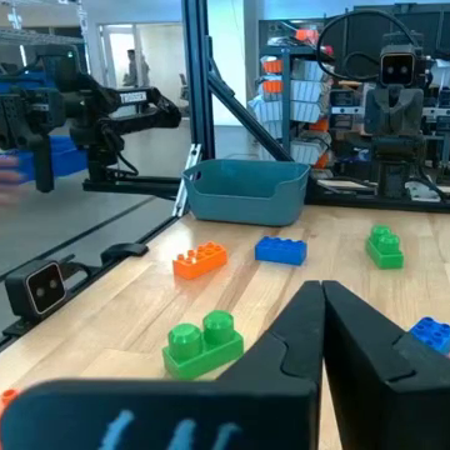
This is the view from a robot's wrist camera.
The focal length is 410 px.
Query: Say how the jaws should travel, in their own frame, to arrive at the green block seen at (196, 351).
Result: 3.1 in left, then 5.9 in down, then 6.8 in forward
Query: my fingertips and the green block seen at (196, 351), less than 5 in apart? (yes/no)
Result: no
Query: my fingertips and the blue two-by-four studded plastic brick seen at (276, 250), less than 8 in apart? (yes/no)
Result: no
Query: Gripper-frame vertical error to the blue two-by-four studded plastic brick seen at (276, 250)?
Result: 6.0 in down
